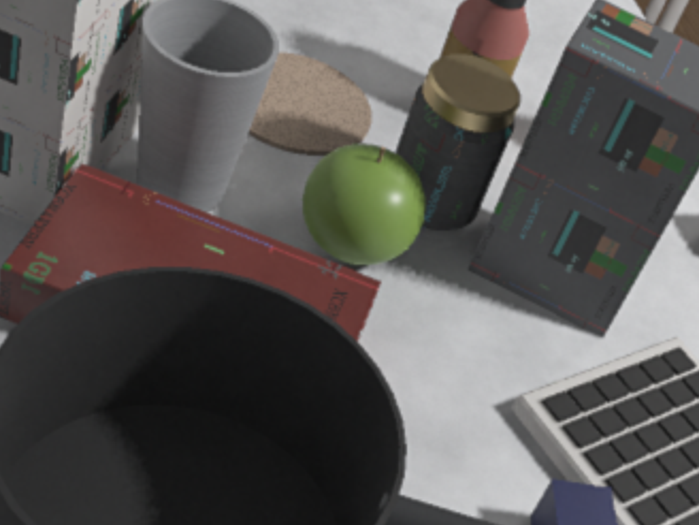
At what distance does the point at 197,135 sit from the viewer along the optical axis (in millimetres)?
698

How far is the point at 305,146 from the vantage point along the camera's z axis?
0.81 meters

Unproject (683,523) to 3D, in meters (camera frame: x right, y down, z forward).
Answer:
(0.173, 0.135, 0.650)

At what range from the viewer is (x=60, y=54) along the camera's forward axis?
0.63 metres

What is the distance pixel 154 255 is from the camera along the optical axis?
2.190ft

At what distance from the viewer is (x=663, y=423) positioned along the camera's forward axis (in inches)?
27.50

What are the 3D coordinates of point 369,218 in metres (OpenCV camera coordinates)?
(0.011, -0.024, 0.709)

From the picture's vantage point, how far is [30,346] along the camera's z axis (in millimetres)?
552

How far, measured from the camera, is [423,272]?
2.505ft

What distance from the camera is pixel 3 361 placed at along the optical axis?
1.730 feet

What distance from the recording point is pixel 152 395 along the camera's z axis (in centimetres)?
63.5
